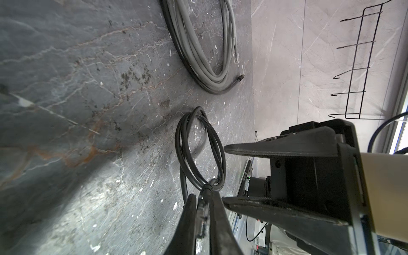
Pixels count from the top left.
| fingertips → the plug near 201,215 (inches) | 0.7 |
